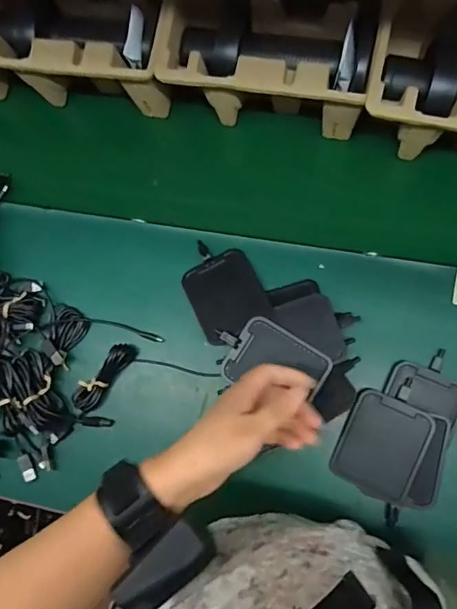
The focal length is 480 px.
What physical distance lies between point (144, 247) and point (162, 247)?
0.079 ft

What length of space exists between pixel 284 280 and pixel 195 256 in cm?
10.7

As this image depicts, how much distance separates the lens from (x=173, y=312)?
543 mm

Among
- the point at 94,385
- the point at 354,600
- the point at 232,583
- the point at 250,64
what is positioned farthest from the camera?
the point at 94,385

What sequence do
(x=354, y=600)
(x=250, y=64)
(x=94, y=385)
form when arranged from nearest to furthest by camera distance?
(x=354, y=600)
(x=250, y=64)
(x=94, y=385)

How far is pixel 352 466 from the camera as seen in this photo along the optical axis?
19.55 inches

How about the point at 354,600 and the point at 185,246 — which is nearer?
the point at 354,600

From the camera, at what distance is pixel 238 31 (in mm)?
488

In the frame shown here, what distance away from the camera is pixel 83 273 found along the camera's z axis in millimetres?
591

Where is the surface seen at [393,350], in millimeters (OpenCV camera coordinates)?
(181, 51, 521)

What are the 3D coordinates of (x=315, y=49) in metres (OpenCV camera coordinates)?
(0.098, -0.288, 0.537)

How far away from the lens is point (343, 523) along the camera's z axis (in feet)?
1.33

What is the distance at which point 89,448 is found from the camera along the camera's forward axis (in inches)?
22.11

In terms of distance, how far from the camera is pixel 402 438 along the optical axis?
0.49m

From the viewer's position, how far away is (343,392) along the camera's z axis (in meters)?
0.51

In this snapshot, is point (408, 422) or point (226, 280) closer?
point (408, 422)

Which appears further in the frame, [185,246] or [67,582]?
[185,246]

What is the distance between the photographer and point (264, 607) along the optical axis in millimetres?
305

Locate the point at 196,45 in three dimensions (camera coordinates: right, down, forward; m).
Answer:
(-0.035, -0.287, 0.525)

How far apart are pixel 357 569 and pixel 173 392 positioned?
0.28 metres

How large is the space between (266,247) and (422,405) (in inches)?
9.46

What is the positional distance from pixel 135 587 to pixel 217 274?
33.1 centimetres

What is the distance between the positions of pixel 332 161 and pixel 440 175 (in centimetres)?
13.0
